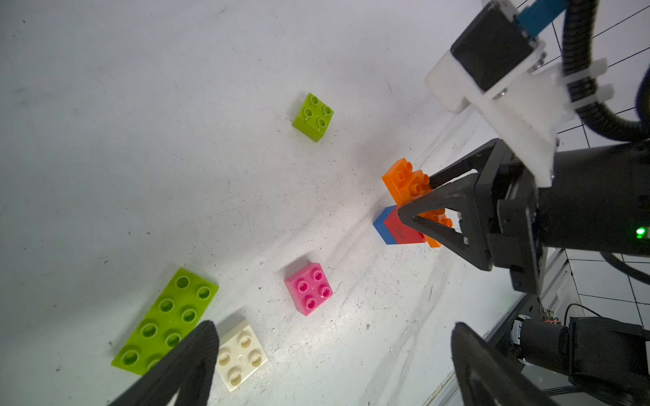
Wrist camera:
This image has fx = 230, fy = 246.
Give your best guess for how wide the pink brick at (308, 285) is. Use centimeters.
About 3.3 centimeters.

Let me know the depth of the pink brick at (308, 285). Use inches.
About 7.8 inches.

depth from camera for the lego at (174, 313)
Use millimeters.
About 159 millimeters.

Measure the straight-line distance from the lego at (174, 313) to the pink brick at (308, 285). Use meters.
About 0.097 meters.

